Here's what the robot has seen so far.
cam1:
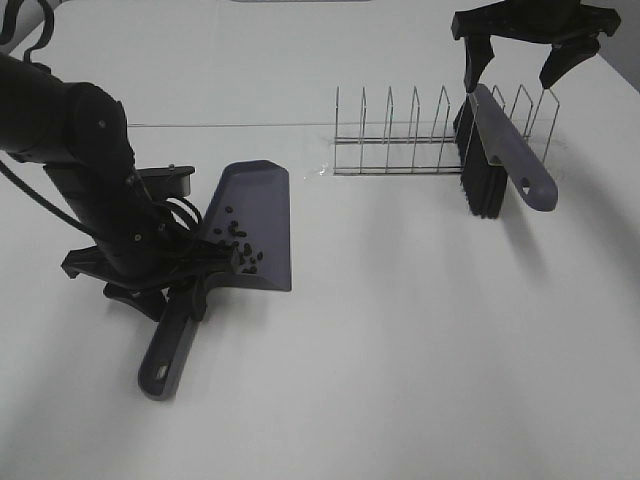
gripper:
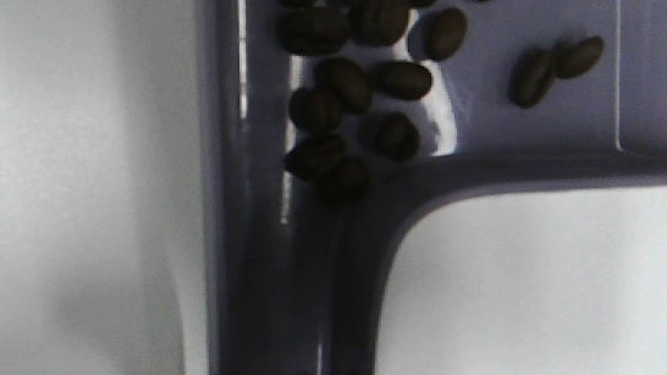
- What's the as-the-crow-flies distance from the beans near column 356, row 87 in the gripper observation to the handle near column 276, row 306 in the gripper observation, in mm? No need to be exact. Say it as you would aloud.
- Forty-seven millimetres.
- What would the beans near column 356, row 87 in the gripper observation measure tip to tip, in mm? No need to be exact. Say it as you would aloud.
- Twelve millimetres.
